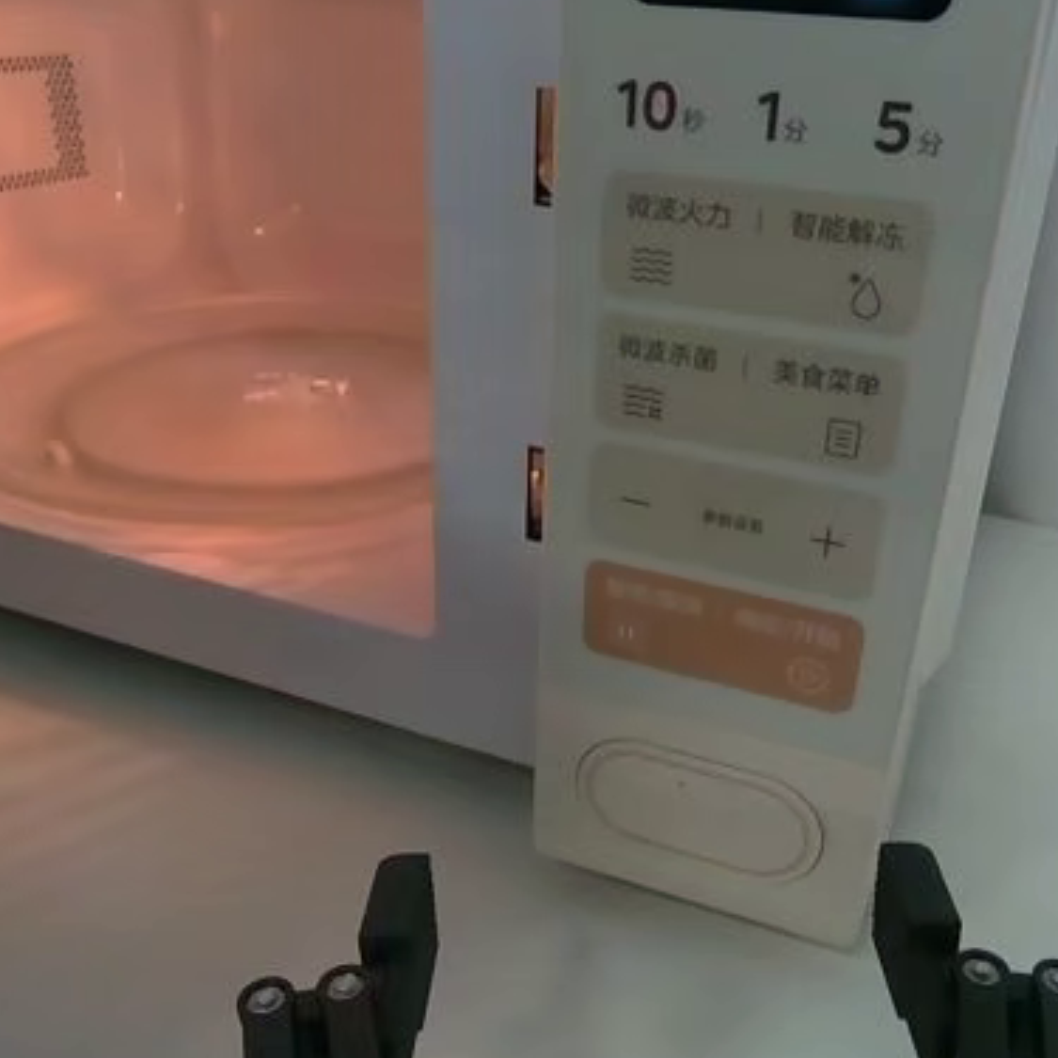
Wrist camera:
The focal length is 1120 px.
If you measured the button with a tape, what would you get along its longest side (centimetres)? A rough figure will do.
6 cm
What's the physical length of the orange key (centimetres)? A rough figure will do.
6 cm
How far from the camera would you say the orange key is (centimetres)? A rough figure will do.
23 cm
